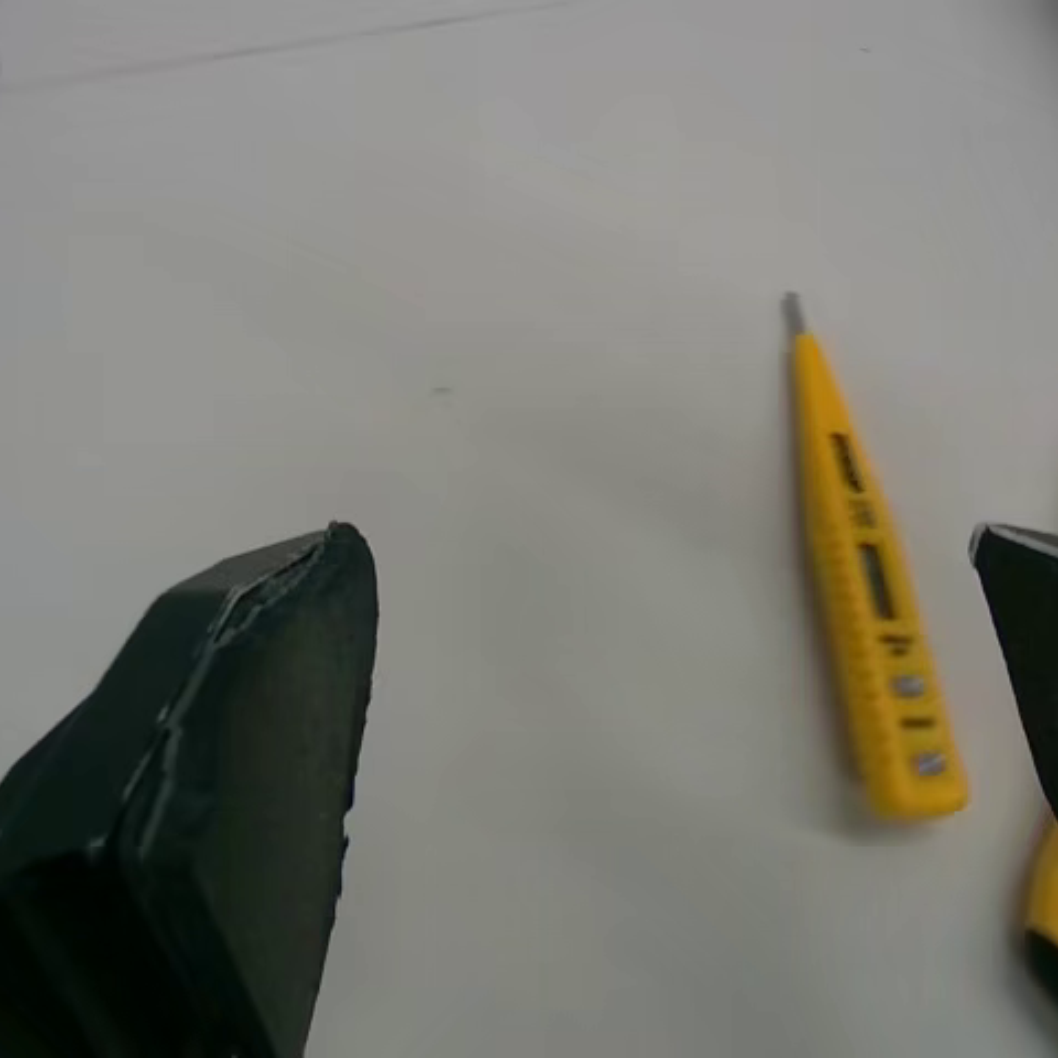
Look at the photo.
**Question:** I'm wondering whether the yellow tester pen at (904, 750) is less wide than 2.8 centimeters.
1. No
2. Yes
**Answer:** 2

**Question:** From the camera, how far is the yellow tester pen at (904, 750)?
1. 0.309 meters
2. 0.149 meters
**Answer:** 2

